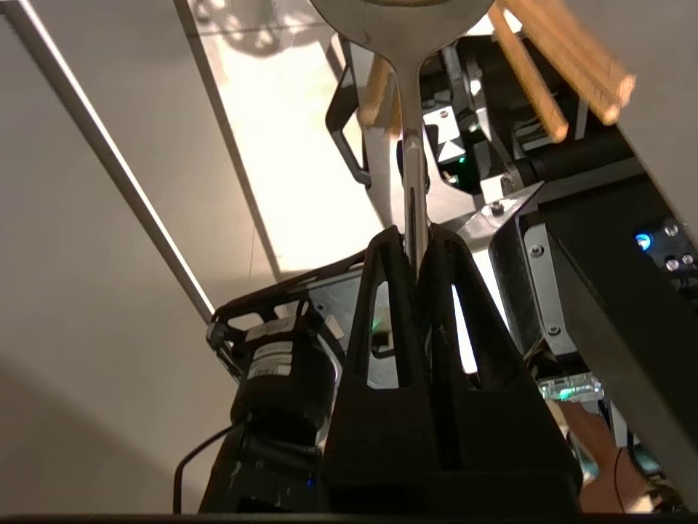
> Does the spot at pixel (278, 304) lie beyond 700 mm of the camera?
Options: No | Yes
No
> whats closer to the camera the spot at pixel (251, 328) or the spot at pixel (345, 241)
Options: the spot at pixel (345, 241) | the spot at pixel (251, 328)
the spot at pixel (251, 328)
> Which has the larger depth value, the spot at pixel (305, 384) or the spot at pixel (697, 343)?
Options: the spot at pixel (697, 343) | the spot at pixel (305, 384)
the spot at pixel (305, 384)
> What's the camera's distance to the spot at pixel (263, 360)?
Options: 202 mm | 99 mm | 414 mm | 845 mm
414 mm
